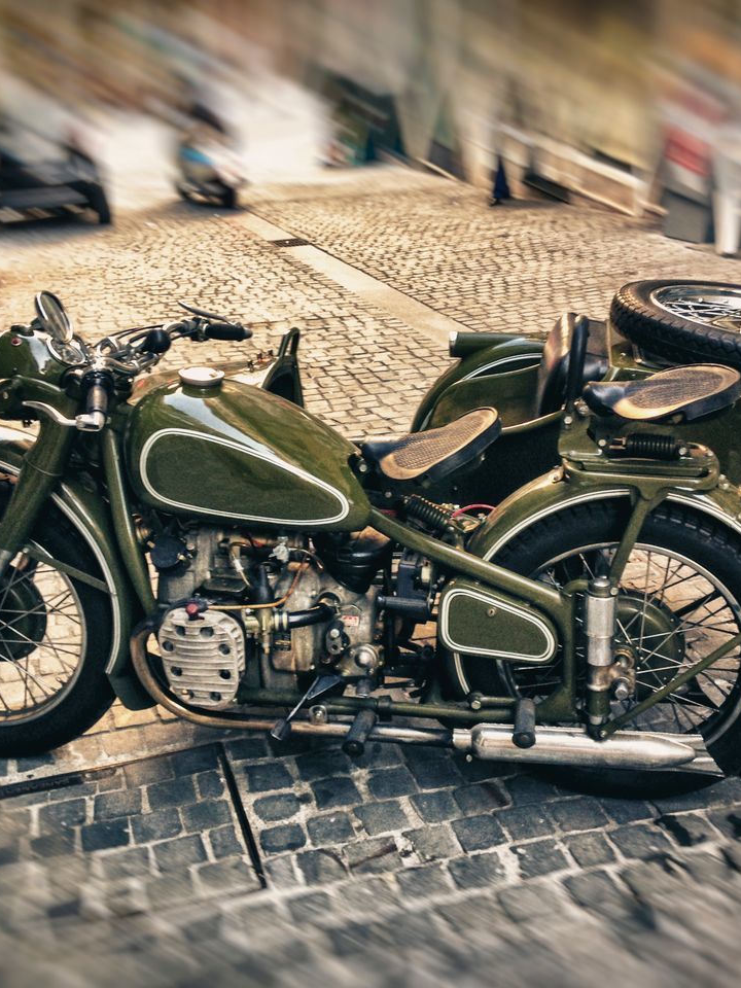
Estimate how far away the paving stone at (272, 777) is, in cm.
323.0
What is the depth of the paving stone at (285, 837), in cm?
297.5
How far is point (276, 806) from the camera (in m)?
3.10
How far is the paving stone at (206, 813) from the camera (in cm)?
305.9
